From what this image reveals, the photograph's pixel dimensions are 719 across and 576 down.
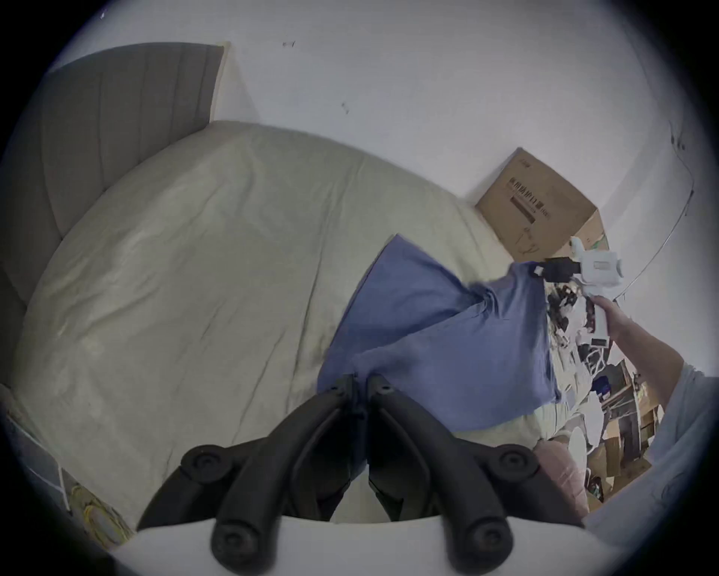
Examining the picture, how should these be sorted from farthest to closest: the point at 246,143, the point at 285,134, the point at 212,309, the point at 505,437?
the point at 285,134 → the point at 246,143 → the point at 505,437 → the point at 212,309

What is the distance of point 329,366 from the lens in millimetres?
235

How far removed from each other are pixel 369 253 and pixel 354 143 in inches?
29.59

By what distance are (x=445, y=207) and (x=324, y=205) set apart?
0.587 m

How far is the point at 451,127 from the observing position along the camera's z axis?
0.773 meters

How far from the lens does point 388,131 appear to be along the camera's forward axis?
79.6 cm

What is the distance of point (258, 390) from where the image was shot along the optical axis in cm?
19.0

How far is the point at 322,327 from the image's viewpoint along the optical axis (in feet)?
0.863

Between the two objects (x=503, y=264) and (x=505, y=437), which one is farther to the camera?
(x=503, y=264)

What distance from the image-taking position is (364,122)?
0.758 metres

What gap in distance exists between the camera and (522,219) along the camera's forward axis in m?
0.828

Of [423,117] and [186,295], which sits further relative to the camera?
[423,117]

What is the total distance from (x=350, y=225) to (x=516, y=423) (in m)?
0.522

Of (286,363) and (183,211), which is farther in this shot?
(183,211)

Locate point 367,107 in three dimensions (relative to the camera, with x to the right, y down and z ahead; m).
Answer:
(0.031, -0.786, 0.703)

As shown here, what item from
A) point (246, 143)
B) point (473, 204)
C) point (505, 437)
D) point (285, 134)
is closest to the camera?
point (505, 437)

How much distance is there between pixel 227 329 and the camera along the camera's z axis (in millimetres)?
211

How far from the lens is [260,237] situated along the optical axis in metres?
0.310

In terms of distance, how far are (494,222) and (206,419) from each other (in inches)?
52.62

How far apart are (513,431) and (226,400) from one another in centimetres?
45.7

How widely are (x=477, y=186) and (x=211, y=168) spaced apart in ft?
4.199

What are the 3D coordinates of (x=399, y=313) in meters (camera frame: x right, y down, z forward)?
(0.058, 0.037, 0.313)

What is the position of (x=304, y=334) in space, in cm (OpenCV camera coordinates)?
(-6.7, 5.5, 24.8)
